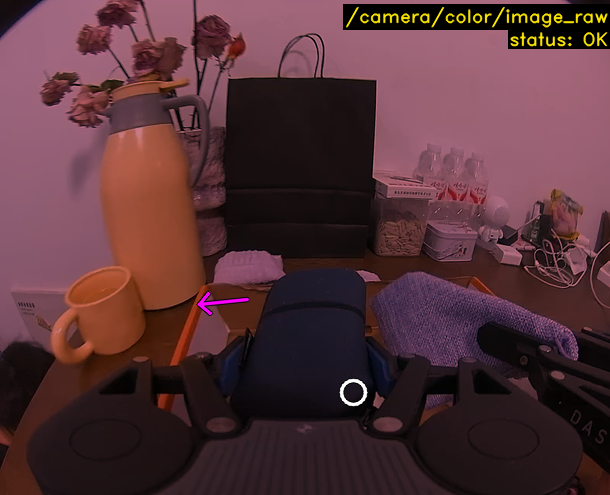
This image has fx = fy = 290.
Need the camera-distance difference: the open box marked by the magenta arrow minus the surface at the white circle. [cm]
I'd say 15.3 cm.

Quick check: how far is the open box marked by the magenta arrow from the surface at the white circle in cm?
I get 19.8 cm.

